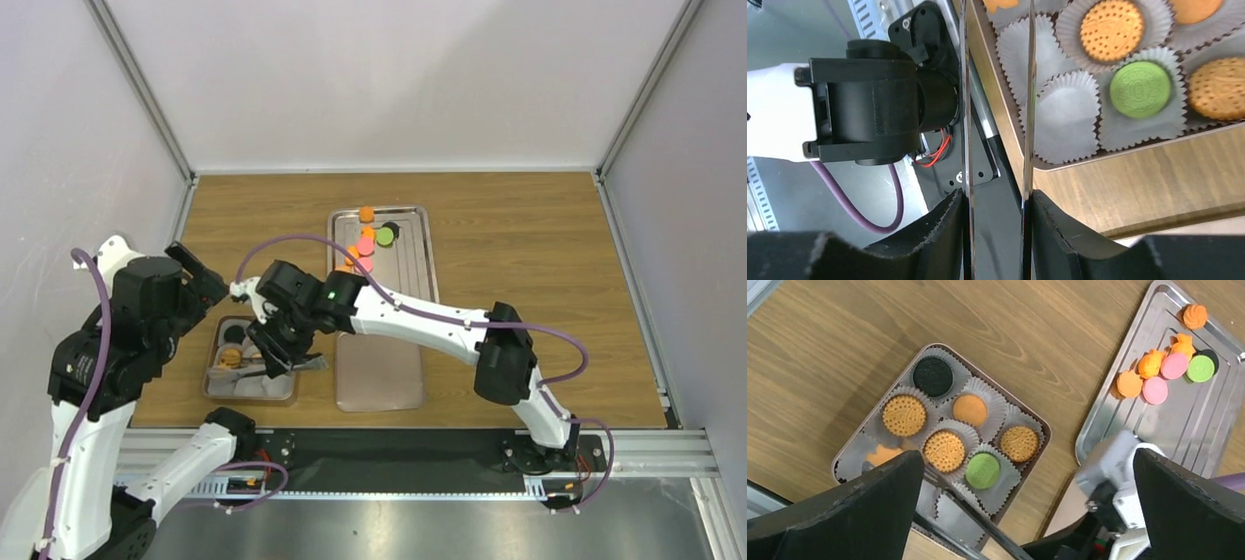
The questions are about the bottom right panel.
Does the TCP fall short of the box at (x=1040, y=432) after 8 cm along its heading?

yes

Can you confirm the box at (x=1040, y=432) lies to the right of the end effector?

yes

